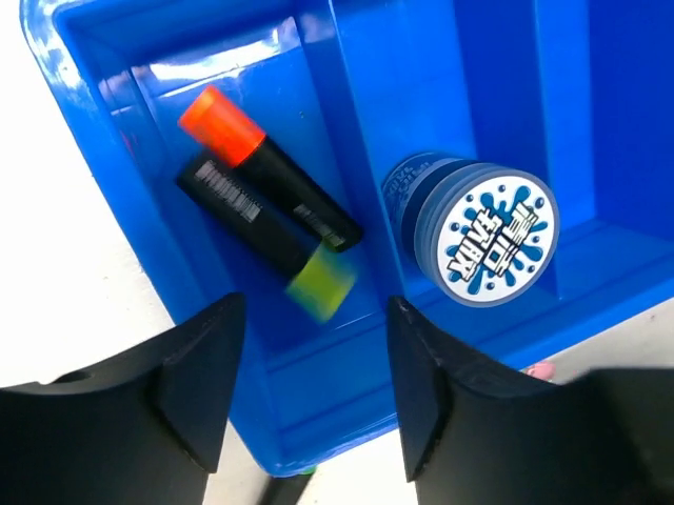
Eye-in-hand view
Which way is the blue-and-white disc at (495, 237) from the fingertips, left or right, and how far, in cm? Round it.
My estimate is 8 cm right.
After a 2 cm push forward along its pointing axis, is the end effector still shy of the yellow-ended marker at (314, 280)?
Yes
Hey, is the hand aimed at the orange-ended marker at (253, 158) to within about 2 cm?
No
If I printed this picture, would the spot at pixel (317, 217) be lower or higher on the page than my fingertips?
The spot at pixel (317, 217) is higher in the picture.
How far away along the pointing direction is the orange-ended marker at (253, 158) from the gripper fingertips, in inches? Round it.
3 in.
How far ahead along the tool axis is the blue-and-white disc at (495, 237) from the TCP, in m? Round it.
Something like 0.04 m.
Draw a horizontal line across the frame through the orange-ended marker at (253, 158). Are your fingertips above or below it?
The fingertips appear below the orange-ended marker at (253, 158) in the frame.
